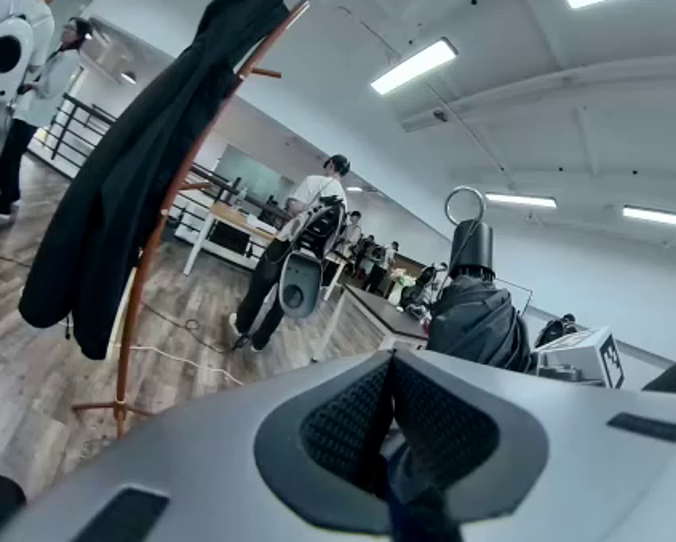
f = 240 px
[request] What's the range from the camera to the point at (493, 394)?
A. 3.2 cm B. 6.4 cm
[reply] B.
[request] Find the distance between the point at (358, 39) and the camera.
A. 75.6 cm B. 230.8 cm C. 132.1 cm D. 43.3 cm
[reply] B.
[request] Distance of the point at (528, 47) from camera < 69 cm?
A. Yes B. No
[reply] B.
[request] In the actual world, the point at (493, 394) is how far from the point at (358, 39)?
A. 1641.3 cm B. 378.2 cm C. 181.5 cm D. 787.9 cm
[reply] B.
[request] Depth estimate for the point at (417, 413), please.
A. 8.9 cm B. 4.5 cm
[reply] A.
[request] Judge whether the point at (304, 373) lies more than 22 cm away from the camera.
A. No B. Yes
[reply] A.
